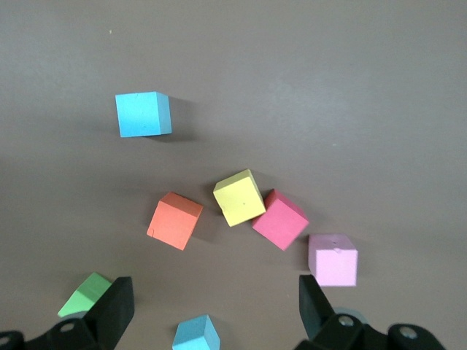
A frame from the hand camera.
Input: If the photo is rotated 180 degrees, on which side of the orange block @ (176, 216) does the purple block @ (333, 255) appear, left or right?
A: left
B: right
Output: A
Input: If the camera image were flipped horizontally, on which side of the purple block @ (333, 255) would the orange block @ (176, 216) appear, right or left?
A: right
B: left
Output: A
